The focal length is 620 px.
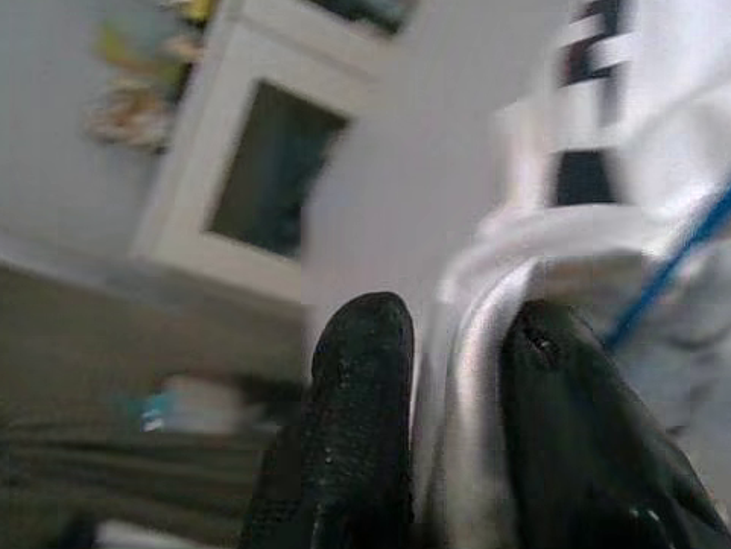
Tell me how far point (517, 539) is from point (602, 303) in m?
0.047

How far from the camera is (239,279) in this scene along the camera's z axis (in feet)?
3.087

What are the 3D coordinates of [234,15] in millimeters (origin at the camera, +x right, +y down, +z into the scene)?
(-185, -366, 890)

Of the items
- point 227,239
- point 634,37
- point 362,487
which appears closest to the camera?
point 362,487

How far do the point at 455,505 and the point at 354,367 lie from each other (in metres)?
0.019

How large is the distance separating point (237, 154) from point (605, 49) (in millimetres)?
754

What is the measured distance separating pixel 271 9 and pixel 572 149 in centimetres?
77.7

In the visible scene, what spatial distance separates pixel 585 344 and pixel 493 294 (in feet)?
0.050

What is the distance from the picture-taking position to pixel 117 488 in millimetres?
1164

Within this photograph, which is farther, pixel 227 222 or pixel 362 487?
pixel 227 222

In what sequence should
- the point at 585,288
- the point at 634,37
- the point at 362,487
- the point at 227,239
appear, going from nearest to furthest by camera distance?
the point at 362,487 → the point at 585,288 → the point at 634,37 → the point at 227,239

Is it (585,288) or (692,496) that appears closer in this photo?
(692,496)

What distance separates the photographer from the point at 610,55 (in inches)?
9.14

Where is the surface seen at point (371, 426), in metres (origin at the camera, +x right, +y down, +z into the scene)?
(0.001, 0.015, 0.063)

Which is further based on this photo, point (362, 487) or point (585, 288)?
point (585, 288)

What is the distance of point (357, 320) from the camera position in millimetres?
79

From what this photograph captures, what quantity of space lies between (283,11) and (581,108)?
2.522ft

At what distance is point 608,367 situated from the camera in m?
0.067

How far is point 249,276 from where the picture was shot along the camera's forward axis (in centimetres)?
94.5

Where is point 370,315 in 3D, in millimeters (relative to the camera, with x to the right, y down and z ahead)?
(1, 5, 79)

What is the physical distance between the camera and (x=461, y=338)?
0.259 feet

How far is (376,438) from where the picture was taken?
62mm

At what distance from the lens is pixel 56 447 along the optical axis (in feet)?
3.730
